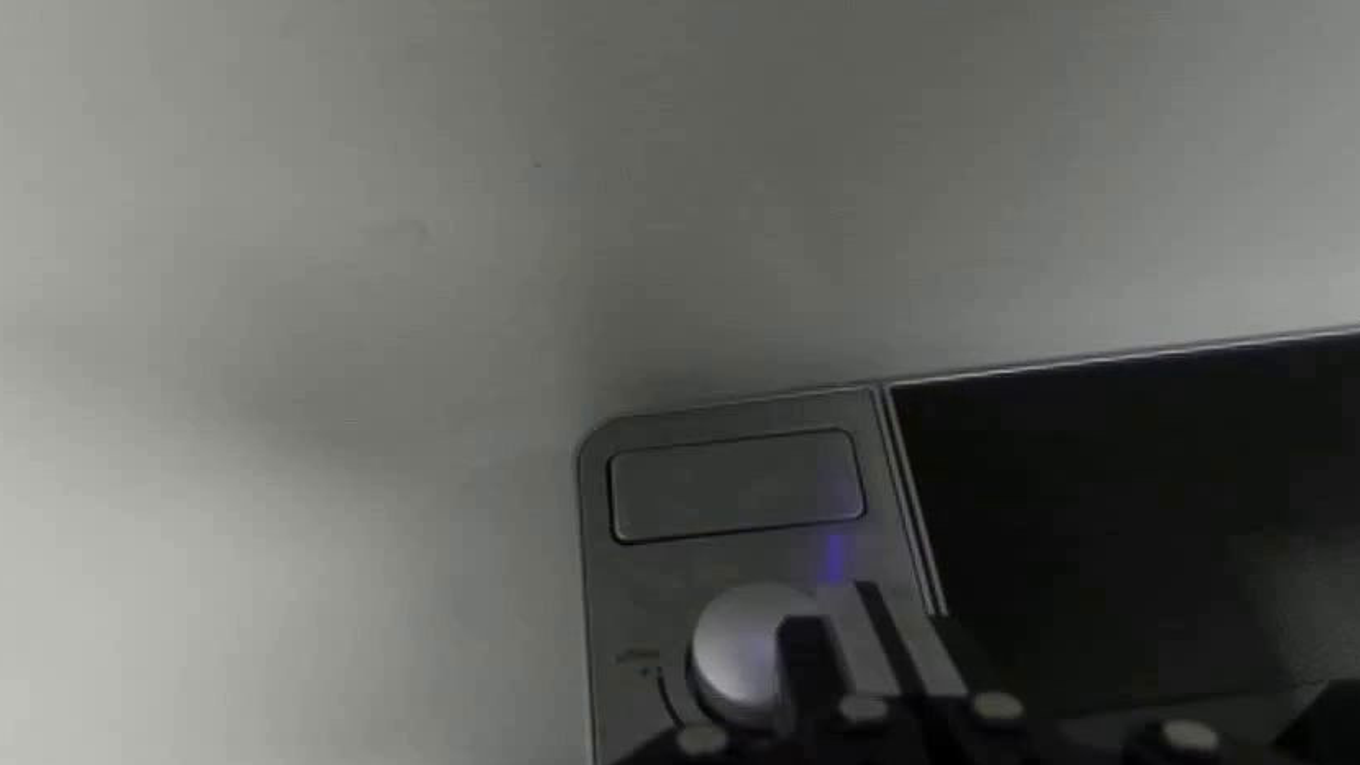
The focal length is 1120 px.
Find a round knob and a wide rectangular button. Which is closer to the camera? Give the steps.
Round knob: pixel (739, 645), depth ≈ 23.0 cm
Wide rectangular button: pixel (735, 486), depth ≈ 26.6 cm
Depths: 23.0 < 26.6
Answer: round knob
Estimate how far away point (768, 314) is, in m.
0.27
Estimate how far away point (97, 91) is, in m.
0.21
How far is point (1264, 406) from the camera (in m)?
0.27
